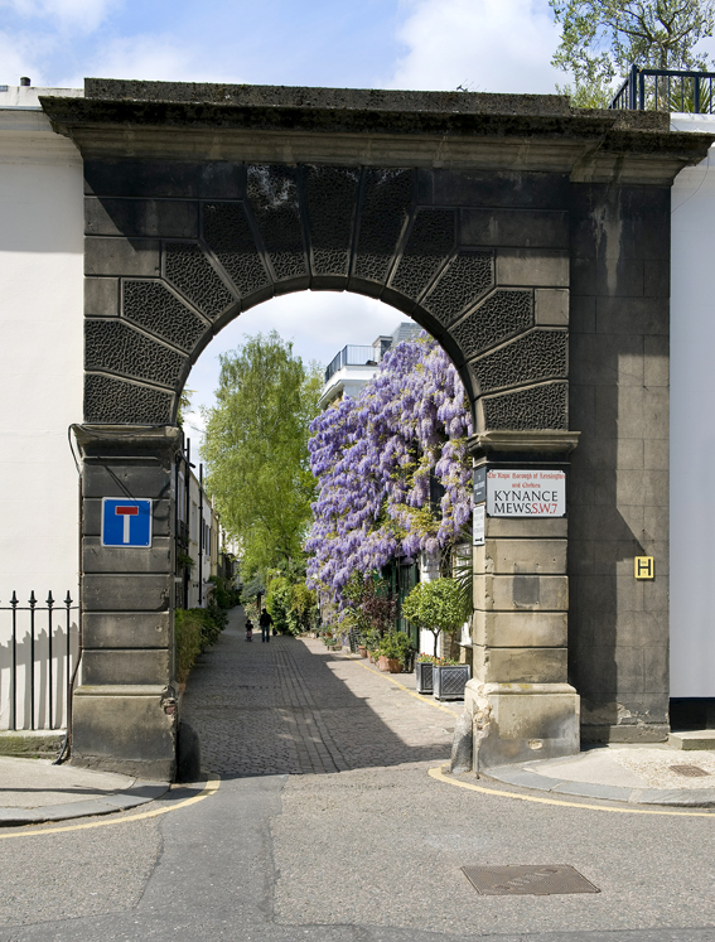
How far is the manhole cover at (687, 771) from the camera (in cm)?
953.1
